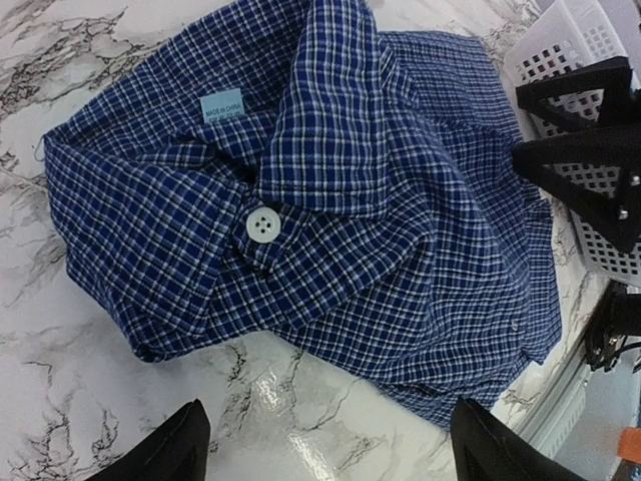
the surface at (83,276) camera depth - 11.7 cm
the surface at (166,124) camera depth - 13.8 cm
the surface at (316,84) camera depth - 11.1 cm
the surface at (46,233) camera depth - 12.5 cm
the surface at (570,373) camera depth - 31.4 cm
the surface at (244,439) camera depth - 15.9 cm
est. distance the surface at (83,276) to the surface at (494,160) - 23.5 cm
